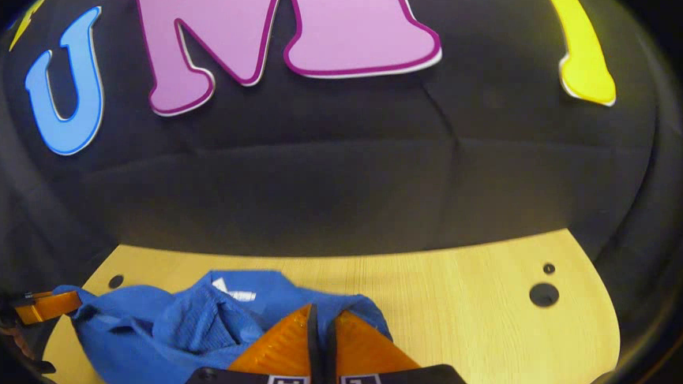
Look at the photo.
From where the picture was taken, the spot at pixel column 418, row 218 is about 34.8 cm away.
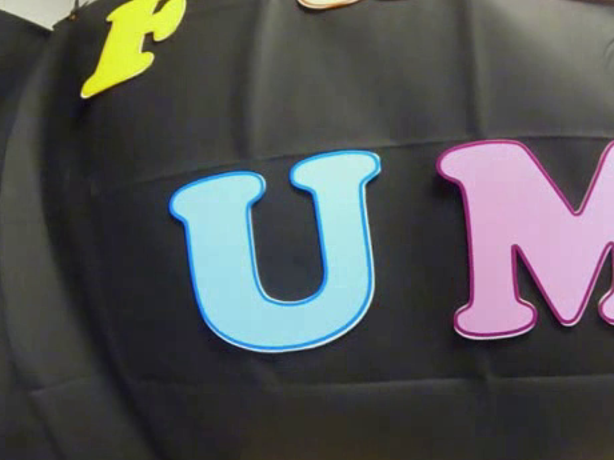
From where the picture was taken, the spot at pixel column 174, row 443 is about 70.7 cm away.
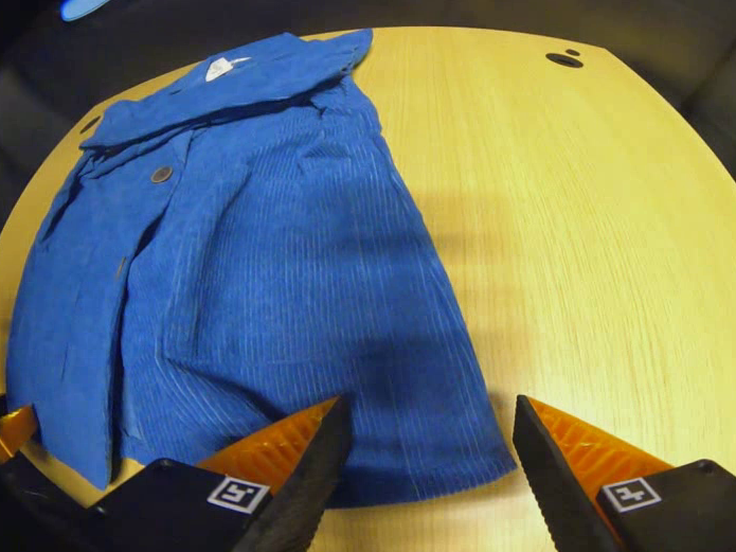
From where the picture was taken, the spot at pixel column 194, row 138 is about 27.2 cm away.
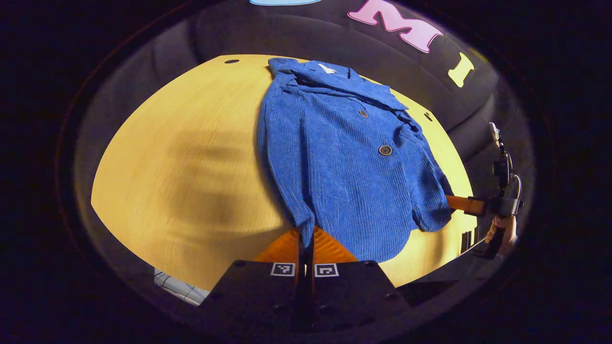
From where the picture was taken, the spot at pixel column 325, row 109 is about 24.4 cm away.
